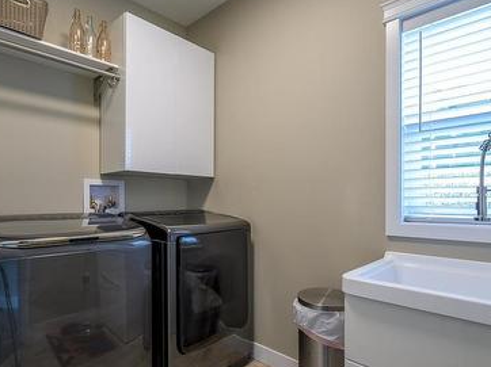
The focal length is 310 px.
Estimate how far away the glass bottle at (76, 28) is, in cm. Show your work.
Edge pixels: (77, 8), (75, 51)
Physical size ≈ 25.1 cm
Apparent size = √((77 − 75)² + (51 − 8)²) = 43 px
Depth = focal length × physical size ÷ apparent size = 310 × 25.1 ÷ 43 = 181.0 cm
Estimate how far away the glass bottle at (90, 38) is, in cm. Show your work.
Edge pixels: (90, 15), (90, 56)
Physical size ≈ 23.8 cm
Apparent size = 56 − 15 = 41 px
Depth = focal length × physical size ÷ apparent size = 310 × 23.8 ÷ 41 = 180.0 cm
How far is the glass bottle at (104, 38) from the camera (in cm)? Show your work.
Edge pixels: (103, 20), (103, 60)
Physical size ≈ 24.4 cm
Apparent size = 60 − 20 = 40 px
Depth = focal length × physical size ÷ apparent size = 310 × 24.4 ÷ 40 = 189.1 cm
